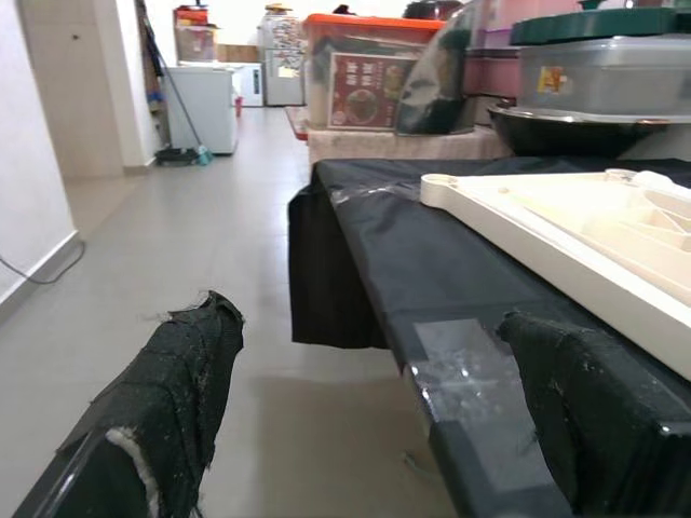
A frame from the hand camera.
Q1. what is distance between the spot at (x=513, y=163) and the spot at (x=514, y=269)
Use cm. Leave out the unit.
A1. 49.8

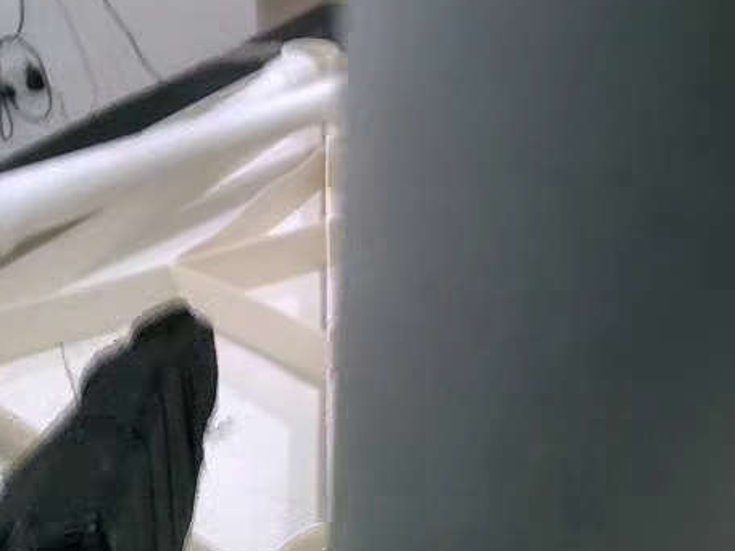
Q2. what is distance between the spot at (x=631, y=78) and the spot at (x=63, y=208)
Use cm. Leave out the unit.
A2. 37.1

